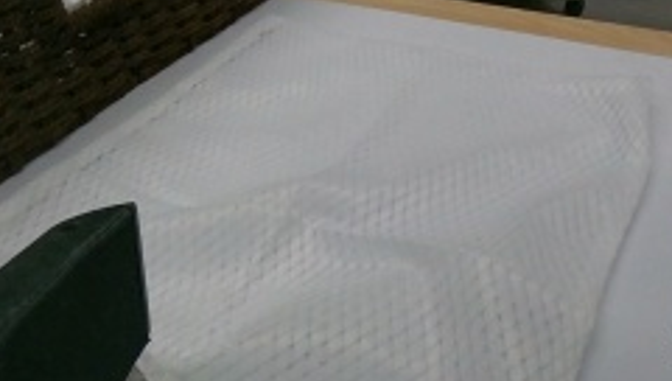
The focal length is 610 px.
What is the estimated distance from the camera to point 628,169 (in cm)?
30.2

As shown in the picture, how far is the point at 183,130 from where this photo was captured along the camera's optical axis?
354 mm

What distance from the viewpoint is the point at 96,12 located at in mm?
345

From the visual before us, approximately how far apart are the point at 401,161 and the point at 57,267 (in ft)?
0.835

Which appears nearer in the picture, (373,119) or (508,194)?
(508,194)

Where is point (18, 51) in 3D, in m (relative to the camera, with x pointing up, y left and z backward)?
(0.070, 0.161, -0.313)

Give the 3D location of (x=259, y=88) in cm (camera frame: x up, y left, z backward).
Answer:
(6.5, 4.8, -38.7)

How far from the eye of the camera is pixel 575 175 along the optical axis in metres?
0.300

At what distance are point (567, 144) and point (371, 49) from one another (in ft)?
0.516

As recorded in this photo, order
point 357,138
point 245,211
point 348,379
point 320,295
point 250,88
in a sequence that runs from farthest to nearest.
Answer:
point 250,88 → point 357,138 → point 245,211 → point 320,295 → point 348,379

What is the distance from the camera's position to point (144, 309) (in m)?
0.094

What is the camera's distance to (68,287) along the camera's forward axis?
0.244 feet

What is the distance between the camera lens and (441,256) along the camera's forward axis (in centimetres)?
25.9

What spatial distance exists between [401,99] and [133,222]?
0.292m

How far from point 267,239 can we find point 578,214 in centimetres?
14.4

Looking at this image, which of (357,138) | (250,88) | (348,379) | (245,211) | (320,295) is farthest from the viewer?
(250,88)

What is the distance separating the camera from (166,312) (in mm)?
253

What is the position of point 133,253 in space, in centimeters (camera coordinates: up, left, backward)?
(-0.9, 3.0, -9.1)

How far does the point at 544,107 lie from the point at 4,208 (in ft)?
0.967

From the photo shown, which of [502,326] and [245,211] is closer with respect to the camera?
[502,326]

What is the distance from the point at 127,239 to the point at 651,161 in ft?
0.962

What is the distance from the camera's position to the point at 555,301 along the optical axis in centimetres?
24.0
